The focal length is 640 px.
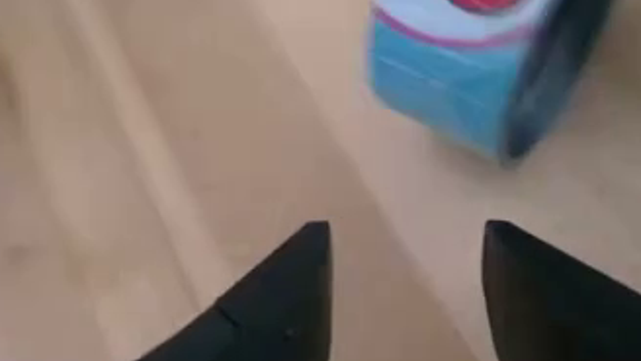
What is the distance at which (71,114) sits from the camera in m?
0.225

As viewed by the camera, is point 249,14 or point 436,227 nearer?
point 436,227

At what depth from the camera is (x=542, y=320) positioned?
8.2 cm

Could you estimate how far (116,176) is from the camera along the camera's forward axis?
0.699 feet

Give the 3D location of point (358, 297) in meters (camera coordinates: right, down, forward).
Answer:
(0.011, 0.032, 0.175)

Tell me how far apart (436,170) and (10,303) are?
14.8cm

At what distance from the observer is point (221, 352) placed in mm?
64

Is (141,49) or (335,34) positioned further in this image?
(141,49)

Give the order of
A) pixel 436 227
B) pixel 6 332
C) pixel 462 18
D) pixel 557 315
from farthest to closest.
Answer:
pixel 6 332
pixel 436 227
pixel 462 18
pixel 557 315

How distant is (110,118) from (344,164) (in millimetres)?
87

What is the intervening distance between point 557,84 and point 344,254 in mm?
73

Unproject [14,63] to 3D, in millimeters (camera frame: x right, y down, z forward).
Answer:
(-113, -44, 240)

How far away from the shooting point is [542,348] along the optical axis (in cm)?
8.3

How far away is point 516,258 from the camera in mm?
91

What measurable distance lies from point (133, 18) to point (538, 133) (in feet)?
0.472

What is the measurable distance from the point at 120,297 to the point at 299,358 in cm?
14.4

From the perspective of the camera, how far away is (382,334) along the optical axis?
17.1 centimetres

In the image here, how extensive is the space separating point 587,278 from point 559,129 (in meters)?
0.092

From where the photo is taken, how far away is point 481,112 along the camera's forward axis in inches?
5.07

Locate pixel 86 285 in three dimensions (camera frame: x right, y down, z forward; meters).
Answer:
(-0.074, 0.033, 0.208)

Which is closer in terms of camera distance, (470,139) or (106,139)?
(470,139)

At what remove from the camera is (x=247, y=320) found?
2.77 inches

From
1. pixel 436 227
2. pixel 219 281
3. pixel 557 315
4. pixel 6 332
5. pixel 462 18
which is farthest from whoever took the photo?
pixel 6 332
